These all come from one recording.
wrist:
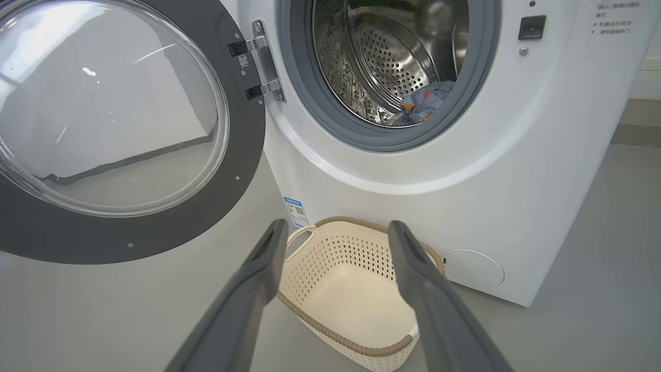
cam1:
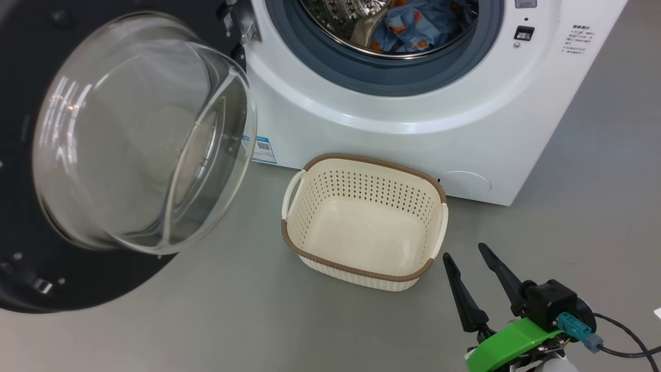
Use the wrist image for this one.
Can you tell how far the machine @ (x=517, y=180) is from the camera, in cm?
Approximately 32.4 centimeters

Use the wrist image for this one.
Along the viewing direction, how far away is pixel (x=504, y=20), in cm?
Approximately 25.6 centimeters

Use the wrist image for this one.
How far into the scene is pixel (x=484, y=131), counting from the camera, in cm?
Approximately 32.9 centimeters

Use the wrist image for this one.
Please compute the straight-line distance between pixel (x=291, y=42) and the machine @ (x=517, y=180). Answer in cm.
Approximately 39.9 centimeters

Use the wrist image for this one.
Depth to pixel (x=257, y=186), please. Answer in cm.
Approximately 105.2 centimeters

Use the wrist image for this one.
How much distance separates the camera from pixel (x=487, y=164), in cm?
Approximately 33.6 centimeters

